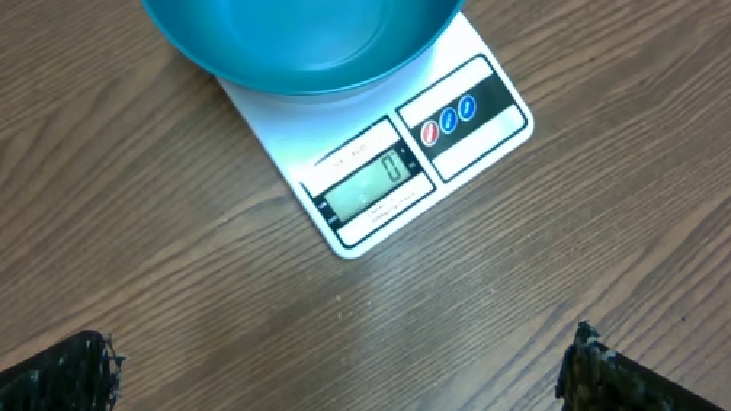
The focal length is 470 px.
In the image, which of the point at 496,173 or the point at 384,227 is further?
the point at 496,173

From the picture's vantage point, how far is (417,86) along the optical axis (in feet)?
0.959

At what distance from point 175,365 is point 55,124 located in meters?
0.176

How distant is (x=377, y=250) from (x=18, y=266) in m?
0.229

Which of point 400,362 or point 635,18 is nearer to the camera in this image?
point 400,362

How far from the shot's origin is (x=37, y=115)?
298 mm

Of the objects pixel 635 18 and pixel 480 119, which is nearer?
pixel 480 119

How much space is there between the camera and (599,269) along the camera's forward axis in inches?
12.25

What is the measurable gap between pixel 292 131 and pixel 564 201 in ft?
0.595

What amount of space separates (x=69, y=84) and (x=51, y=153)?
0.155 feet

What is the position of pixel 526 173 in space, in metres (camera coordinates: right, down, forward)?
(0.105, -0.021, 0.314)

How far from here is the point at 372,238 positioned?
0.289 metres

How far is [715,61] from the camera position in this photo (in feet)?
1.084

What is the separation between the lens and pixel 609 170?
318 millimetres

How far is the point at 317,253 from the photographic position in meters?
0.301

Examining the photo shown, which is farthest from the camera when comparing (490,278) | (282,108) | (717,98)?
(717,98)

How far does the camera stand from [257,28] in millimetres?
274

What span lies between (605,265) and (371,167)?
6.47 inches

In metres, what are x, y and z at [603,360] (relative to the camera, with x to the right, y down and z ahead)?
(0.042, 0.028, 0.086)

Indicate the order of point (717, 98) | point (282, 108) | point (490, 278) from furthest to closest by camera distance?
point (717, 98) → point (490, 278) → point (282, 108)

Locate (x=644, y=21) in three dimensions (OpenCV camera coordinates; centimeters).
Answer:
(19.3, -12.8, 33.1)

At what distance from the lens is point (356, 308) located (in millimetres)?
299

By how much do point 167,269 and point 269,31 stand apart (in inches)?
6.32
